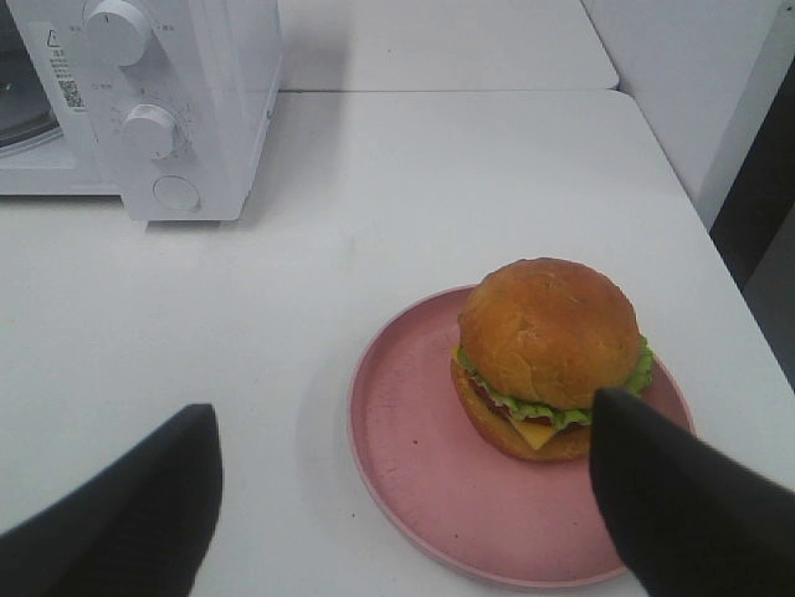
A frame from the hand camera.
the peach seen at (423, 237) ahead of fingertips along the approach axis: no peach visible
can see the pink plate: true
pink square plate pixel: no pink square plate in view
